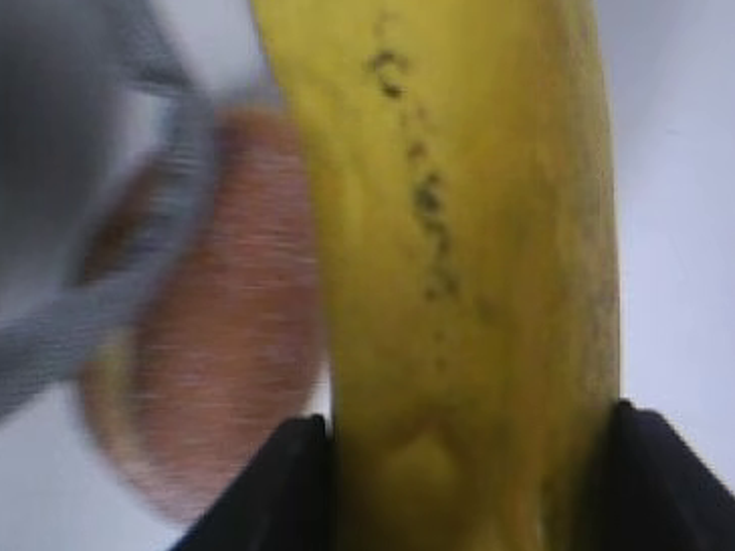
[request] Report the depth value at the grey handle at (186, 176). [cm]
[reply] ~23.4 centimeters.
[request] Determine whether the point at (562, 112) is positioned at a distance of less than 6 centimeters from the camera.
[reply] No.
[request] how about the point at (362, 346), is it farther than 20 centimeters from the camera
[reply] No.
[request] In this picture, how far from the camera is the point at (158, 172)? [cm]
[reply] ~24.7 centimeters.
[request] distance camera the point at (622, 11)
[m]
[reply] ~0.257 meters.
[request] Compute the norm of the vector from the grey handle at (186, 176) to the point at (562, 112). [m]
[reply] ~0.153 meters.
